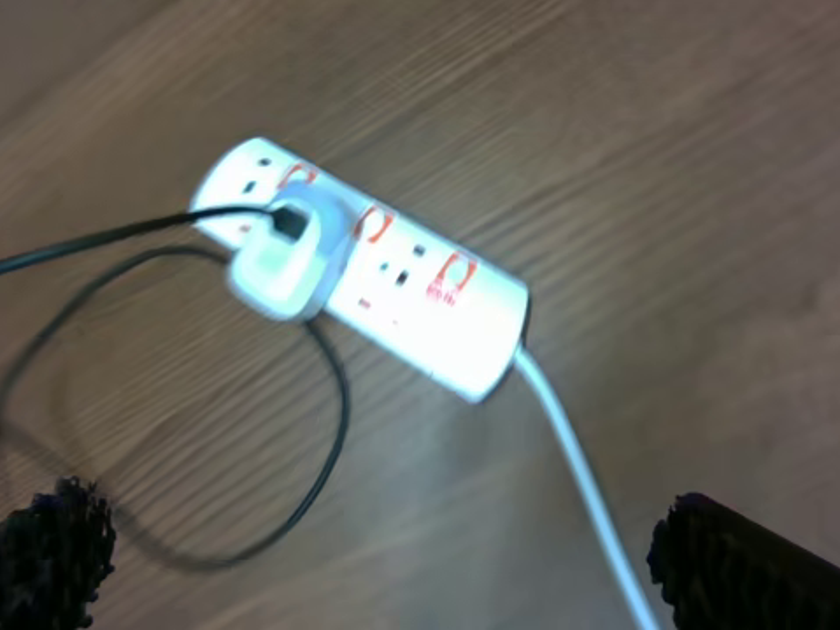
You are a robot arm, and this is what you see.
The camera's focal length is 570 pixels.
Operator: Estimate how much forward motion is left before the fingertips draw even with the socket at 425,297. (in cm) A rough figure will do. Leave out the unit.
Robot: 21
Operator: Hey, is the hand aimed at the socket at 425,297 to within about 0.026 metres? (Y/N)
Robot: N.
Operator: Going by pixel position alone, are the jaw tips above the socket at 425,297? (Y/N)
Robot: N.
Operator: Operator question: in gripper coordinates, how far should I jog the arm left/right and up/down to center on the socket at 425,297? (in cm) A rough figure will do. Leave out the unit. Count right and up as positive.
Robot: [1, -5]
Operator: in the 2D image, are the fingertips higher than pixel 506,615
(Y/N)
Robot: Y.
